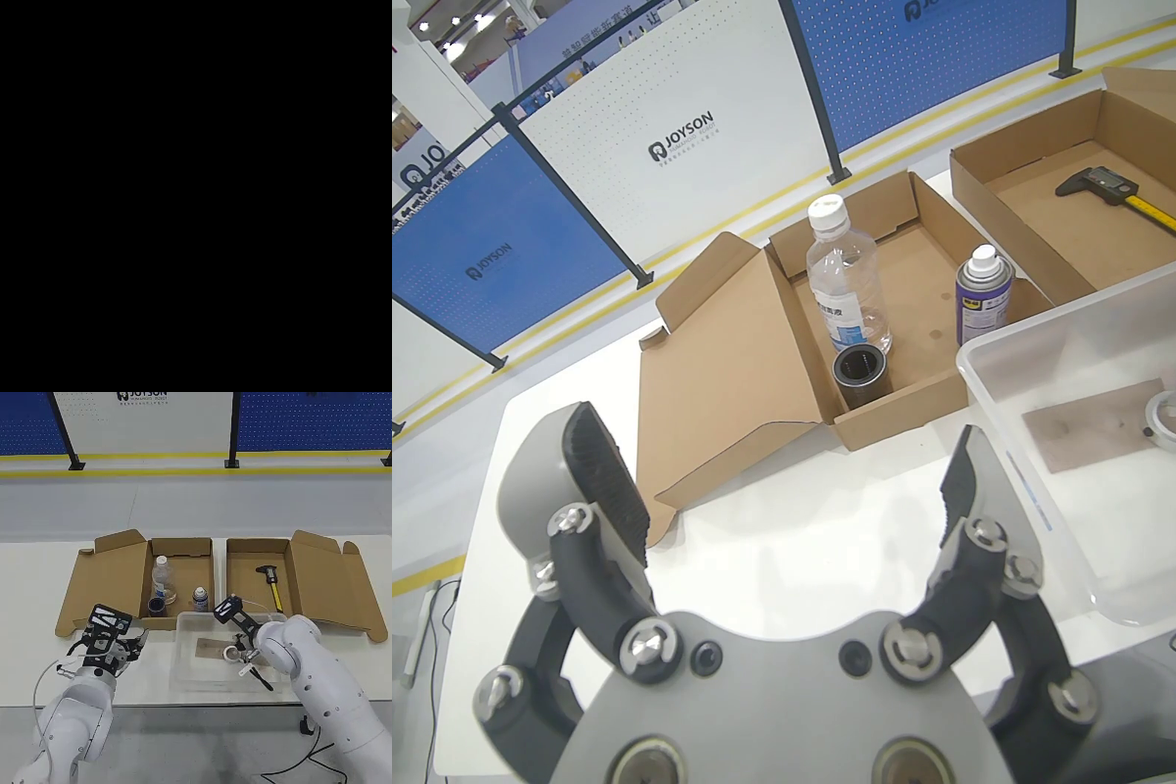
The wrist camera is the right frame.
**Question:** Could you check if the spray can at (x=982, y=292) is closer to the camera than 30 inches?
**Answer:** Yes

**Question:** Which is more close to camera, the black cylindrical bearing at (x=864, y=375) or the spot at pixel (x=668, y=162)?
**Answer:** The black cylindrical bearing at (x=864, y=375), I think.

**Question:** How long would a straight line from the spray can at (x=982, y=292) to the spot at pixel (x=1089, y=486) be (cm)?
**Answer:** About 17.8 centimeters apart.

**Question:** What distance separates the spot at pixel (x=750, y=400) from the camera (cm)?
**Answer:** Around 38.6 centimeters.

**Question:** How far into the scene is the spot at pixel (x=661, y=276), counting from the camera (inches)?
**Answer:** Roughly 98.5 inches.

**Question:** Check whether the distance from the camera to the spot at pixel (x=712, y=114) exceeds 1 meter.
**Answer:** Yes

